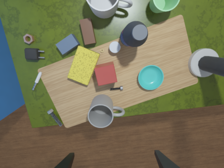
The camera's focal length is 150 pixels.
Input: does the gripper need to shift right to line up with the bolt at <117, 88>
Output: yep
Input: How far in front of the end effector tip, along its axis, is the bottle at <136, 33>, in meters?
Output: Looks like 0.196m.
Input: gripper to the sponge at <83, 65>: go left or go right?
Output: left
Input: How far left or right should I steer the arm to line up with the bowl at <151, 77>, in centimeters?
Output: Close to 12.8cm to the right.
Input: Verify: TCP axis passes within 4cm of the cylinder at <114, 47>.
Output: nope
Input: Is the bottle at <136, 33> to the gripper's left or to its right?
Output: Going by the photo, right.
